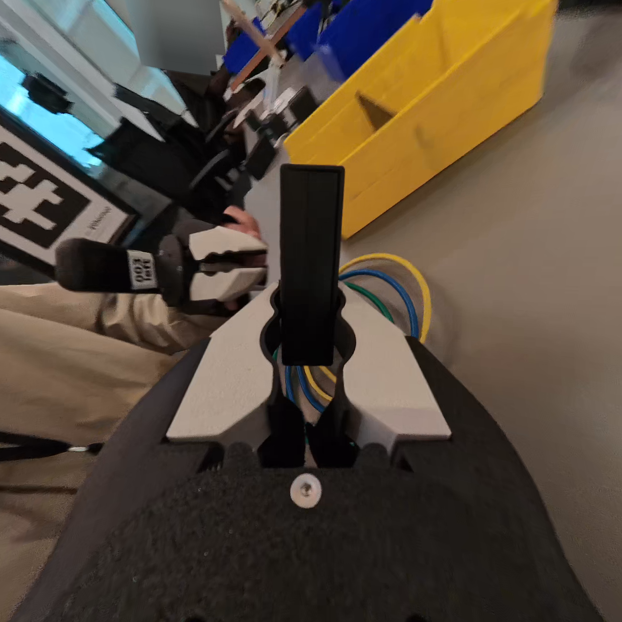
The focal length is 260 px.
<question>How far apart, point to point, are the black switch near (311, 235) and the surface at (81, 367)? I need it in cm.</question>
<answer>approx. 38.7 centimeters</answer>
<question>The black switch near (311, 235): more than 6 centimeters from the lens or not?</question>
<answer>yes</answer>
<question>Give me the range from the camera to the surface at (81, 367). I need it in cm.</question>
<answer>approx. 33.4 centimeters</answer>
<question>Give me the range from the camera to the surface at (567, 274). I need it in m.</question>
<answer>approx. 0.208 meters</answer>
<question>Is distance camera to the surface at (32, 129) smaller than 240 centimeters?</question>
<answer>no</answer>
